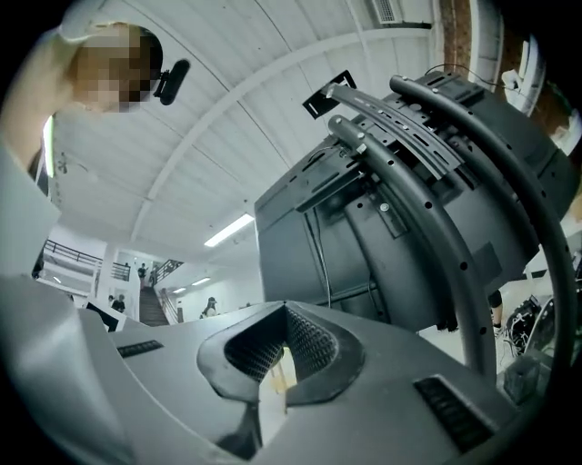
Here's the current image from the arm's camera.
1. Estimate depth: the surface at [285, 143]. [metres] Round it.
1.6
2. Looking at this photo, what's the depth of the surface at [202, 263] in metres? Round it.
3.5
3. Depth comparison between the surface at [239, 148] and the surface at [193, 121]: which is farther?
surface at [239, 148]
